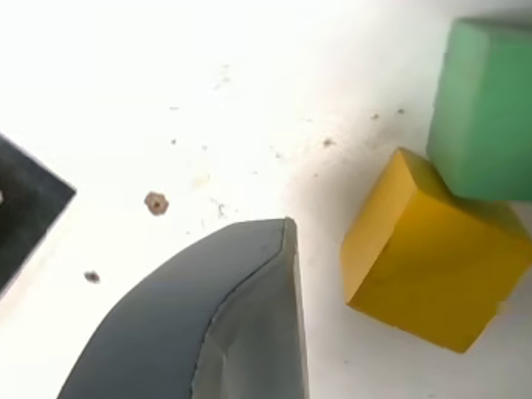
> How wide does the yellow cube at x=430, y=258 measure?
5.1 cm
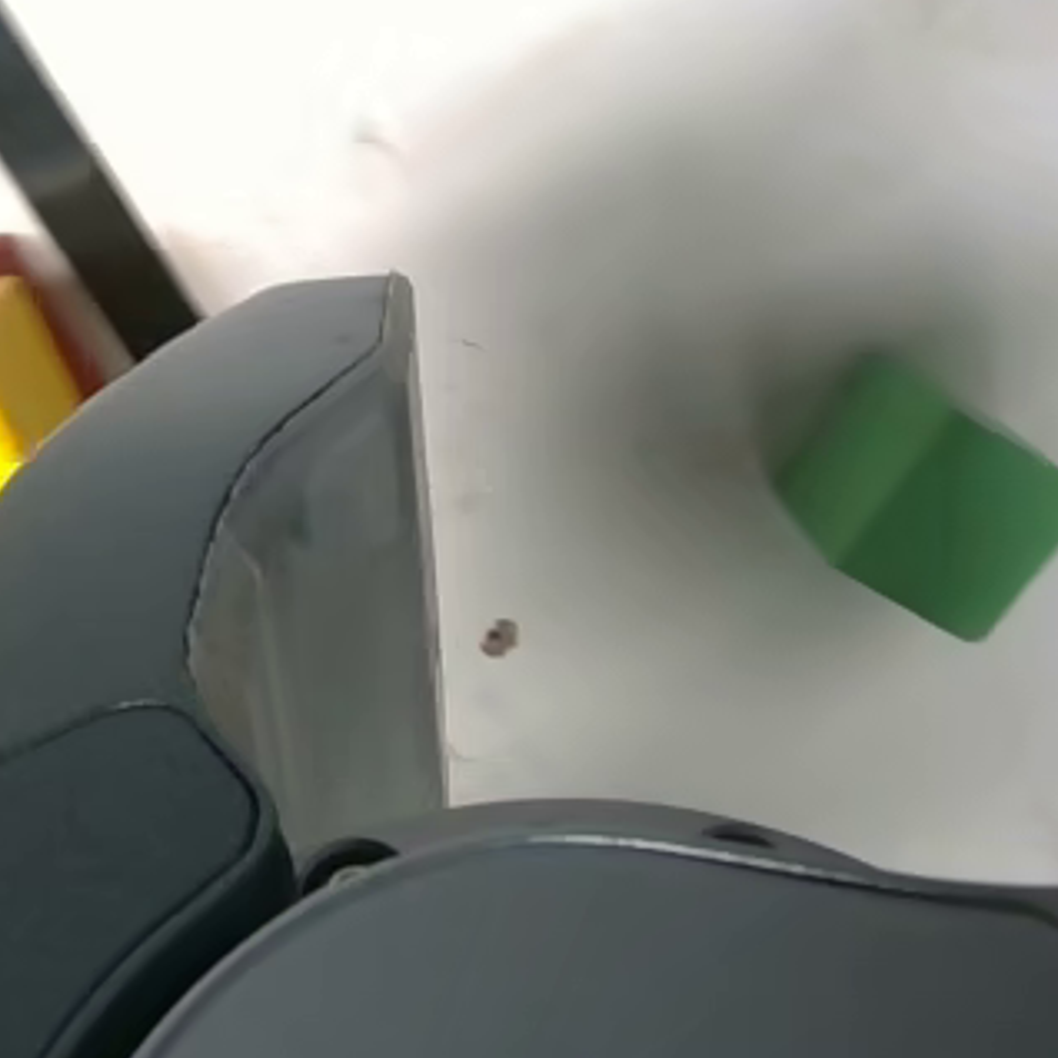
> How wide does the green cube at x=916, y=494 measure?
5.3 cm
